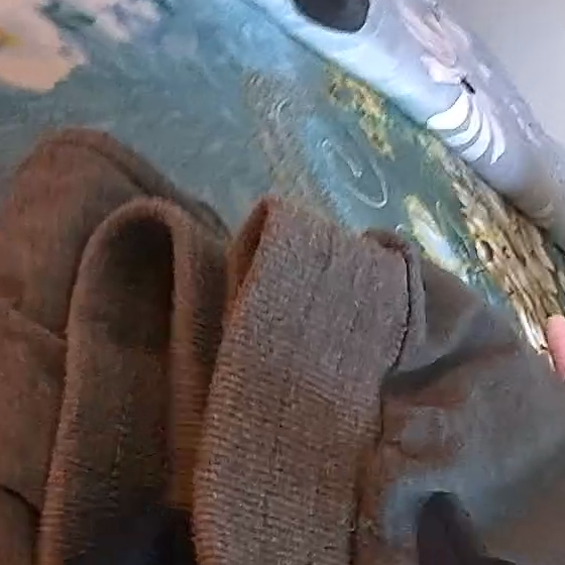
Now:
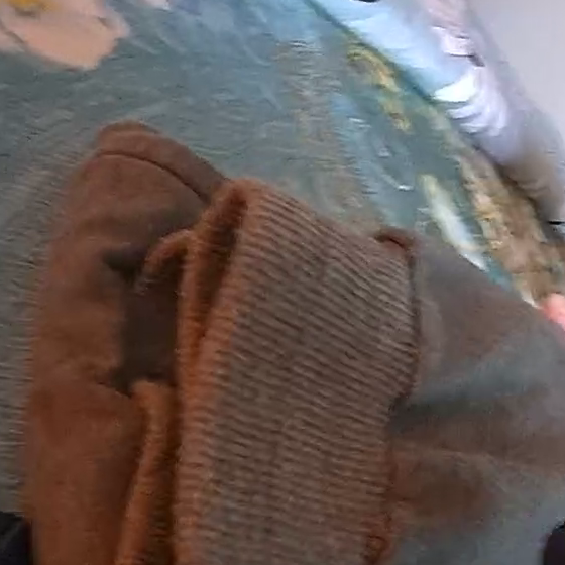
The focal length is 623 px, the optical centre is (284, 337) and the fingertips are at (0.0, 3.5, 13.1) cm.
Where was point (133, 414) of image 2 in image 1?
[44, 337]
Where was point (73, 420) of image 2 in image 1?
out of view
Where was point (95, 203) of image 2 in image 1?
[34, 181]
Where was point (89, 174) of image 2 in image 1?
[31, 162]
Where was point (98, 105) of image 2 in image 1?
[49, 120]
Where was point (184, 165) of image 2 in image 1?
[123, 157]
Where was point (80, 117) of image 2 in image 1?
[31, 129]
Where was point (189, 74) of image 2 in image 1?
[143, 96]
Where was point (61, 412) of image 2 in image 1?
out of view
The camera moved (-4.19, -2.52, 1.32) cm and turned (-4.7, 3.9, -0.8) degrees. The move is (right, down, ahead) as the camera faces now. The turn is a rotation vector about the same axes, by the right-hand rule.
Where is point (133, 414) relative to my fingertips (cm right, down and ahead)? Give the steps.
Match in image 1: (44, 337)
Lens distortion: too large to triangulate
Depth by eye ≈ 11.3 cm
Right of the camera = (x - centre x) · depth / focal length = (133 - 284) · 11.3 / 623 = -2.7 cm
Down from the camera = (y - centre y) · depth / focal length = (414 - 337) · 11.3 / 623 = 1.4 cm
Offset = (right, down, depth) - fingertips = (-2.7, 1.4, 11.3) - (0.0, 3.5, 13.1) = (-2.7, -2.1, -1.8) cm
If I closed now, would that point be between the fingertips? no
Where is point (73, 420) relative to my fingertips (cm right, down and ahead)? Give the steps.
Match in image 1: out of view, so can't triangulate
Depth by eye ≈ 11.6 cm
Right of the camera ≈ -4.1 cm
Down from the camera ≈ 1.6 cm
Offset = (right, down, depth) - fingertips = (-4.1, 1.6, 11.6) - (0.0, 3.5, 13.1) = (-4.1, -1.9, -1.5) cm
If I closed now, would that point be between the fingertips? no
